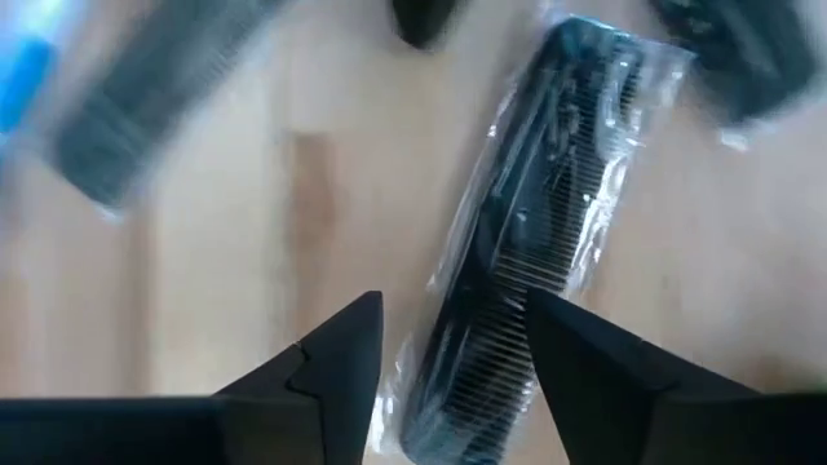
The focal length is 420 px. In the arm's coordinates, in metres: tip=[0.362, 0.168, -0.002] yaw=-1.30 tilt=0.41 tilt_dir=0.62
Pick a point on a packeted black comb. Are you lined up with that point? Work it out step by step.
Packeted black comb: at (530, 246)
Spot straight below the gripper: (461, 303)
Gap right in the picture ≈ 0.017 m
Gap up in the picture ≈ 0.015 m
Picture right, in the arm's axes = (cos(yaw), sin(yaw)) = (cos(-1.30), sin(-1.30)) = (0.267, -0.964)
Picture up, in the arm's axes = (-sin(yaw), cos(yaw)) = (0.964, 0.267)
Move = gap right × picture right + gap up × picture up = 0.017 × (0.267, -0.964) + 0.015 × (0.964, 0.267) = (0.019, -0.012) m
Target = tip + move = (0.362, 0.168) + (0.019, -0.012) = (0.381, 0.156) m
Length of the move = √(0.019² + (-0.012)²) = 0.022 m
Lined up (within 0.02 m)? 0.022 ≥ 0.02, so no
